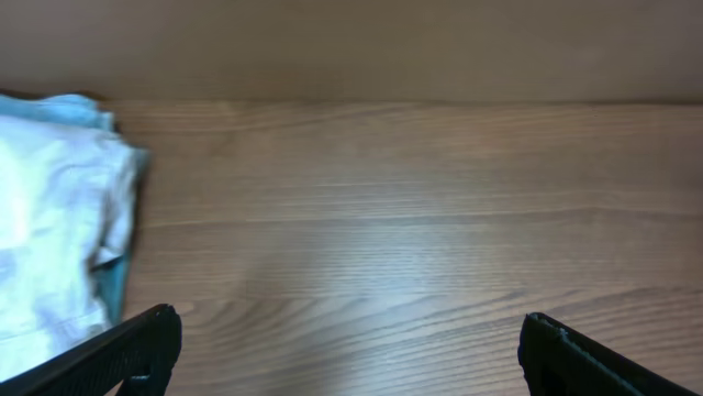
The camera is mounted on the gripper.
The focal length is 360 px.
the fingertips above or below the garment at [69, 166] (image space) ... Below.
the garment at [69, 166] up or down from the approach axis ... Down.
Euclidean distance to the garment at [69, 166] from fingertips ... 36 centimetres.
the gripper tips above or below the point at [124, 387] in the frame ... Above.
